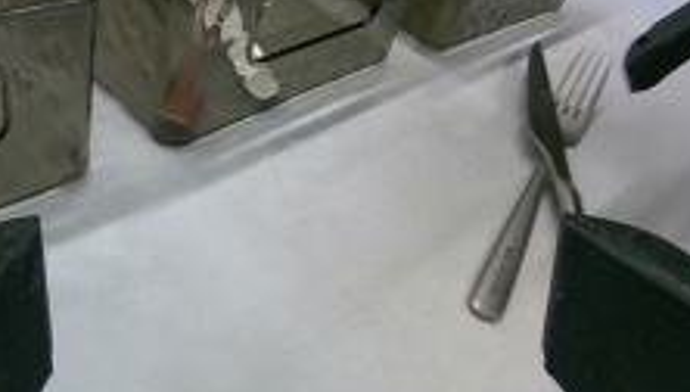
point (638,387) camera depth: 8.6 centimetres
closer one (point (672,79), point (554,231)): point (554,231)
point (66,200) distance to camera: 23.1 centimetres
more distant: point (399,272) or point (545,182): point (545,182)
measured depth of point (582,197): 32.5 centimetres
